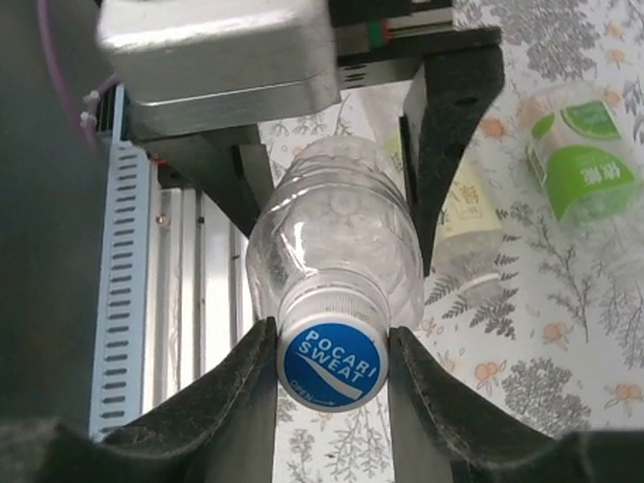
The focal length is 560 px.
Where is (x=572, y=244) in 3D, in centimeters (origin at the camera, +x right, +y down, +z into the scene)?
(19.5, 0.2, 42.3)

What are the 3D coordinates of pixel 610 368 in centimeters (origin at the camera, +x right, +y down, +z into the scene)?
(20.5, 9.0, 38.1)

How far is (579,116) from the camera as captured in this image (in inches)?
15.90

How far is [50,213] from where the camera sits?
1.651 ft

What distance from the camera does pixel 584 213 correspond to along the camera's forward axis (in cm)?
40.4

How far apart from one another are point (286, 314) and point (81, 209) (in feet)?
1.351

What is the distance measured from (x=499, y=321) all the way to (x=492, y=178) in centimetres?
12.4

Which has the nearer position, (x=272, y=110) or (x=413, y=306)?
(x=272, y=110)

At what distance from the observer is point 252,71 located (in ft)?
0.341

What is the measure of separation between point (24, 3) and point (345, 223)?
2.002ft

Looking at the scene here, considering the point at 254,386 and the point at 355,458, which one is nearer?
the point at 254,386

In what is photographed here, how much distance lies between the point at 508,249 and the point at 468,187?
6.7cm

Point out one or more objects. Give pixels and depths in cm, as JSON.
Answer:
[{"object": "bottle", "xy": [334, 233], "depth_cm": 17.6}, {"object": "cap", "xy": [331, 359], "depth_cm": 13.9}]

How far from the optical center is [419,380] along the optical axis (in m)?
0.102

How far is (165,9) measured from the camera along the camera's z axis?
0.099 m

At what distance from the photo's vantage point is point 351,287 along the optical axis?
0.151 m

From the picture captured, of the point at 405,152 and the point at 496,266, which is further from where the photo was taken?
the point at 496,266

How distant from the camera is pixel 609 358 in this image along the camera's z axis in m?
0.384
